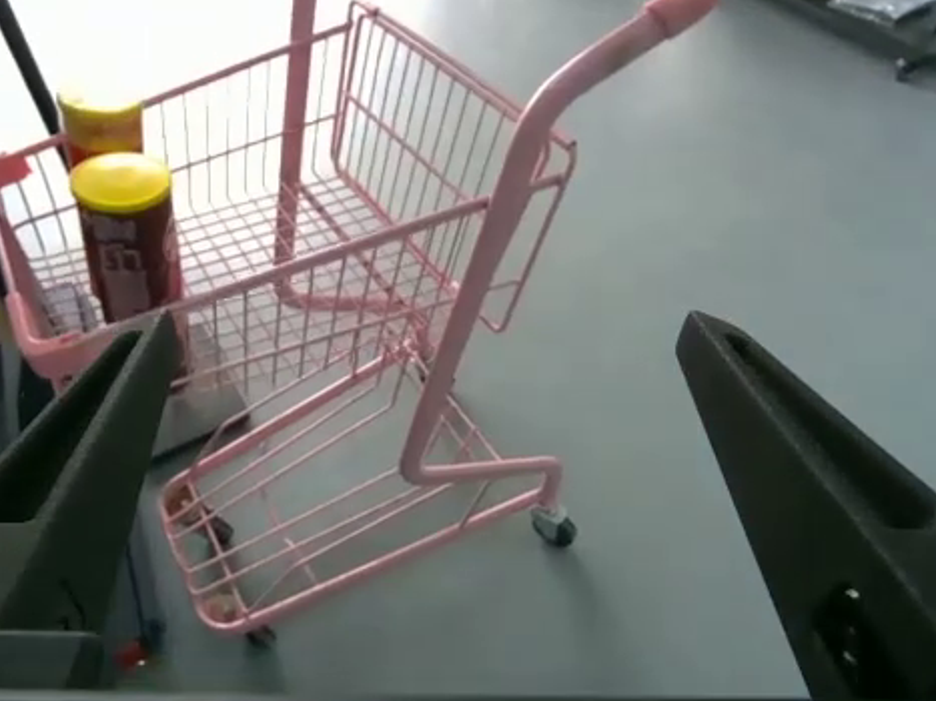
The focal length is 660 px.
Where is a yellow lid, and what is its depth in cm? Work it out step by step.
Pixel: (121, 183)
Opposite edges: (71, 183), (169, 183)
Apparent size = 169 - 71 = 98 px
Physical size ≈ 6.5 cm
Depth = focal length × physical size / apparent size = 660 × 6.5 / 98 = 43.8 cm
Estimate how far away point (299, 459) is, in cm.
120.9
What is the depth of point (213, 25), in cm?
257.7
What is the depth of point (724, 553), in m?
1.14
